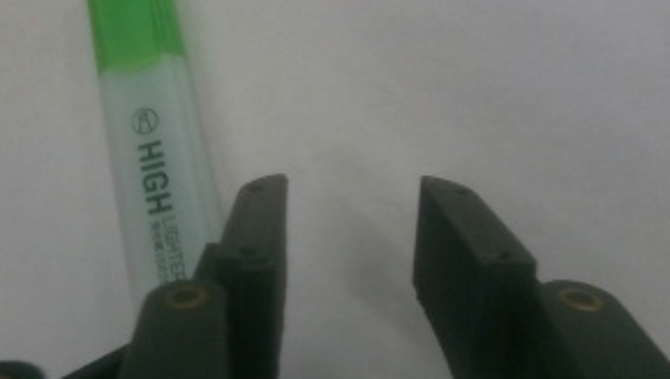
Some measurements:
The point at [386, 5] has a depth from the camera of 14.8 cm.
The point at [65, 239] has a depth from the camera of 13.4 cm.
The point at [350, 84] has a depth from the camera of 14.4 cm.
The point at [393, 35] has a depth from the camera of 14.7 cm.
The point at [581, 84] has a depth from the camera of 14.5 cm.
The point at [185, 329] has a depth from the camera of 6.2 cm.
